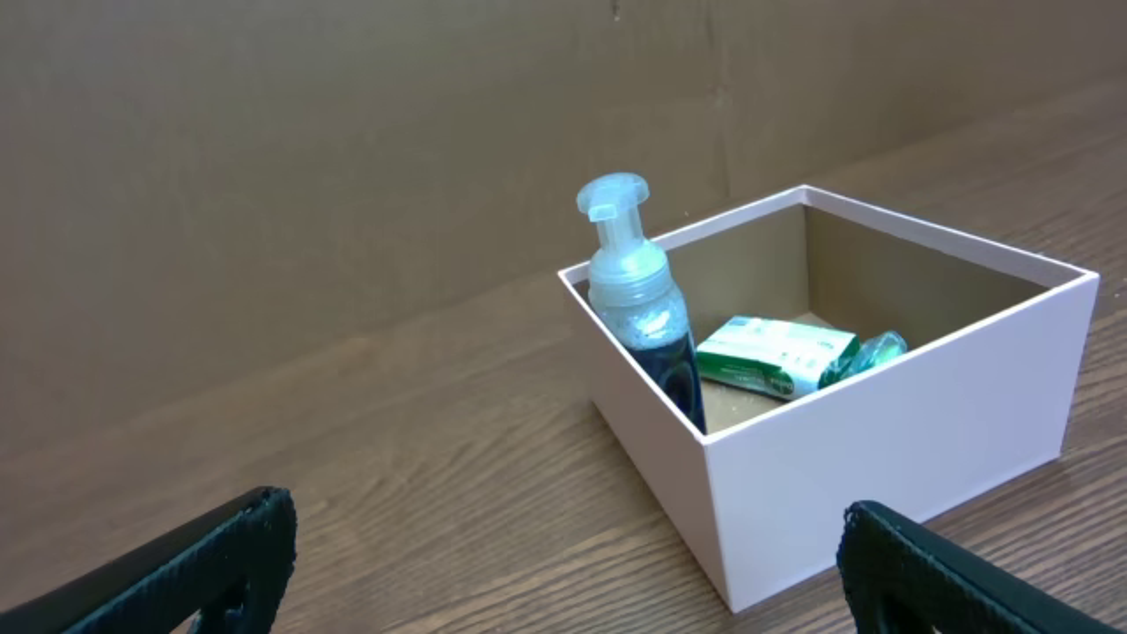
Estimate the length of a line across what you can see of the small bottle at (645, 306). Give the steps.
True span ≈ 4.2 cm
Edge pixels: (603, 321), (681, 295)
Apparent span = √((681 - 603)² + (321 - 295)²) = 82 px
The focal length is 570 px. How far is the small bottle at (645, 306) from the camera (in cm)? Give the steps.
Depth = focal length · true span / apparent span = 570 · 4.2 / 82 = 29.2 cm
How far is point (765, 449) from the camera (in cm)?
20.9
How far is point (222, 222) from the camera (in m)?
0.523
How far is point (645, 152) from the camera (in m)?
0.613
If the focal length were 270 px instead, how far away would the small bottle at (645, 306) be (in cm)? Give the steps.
Depth = focal length · true span / apparent span = 270 · 4.2 / 82 = 13.8 cm
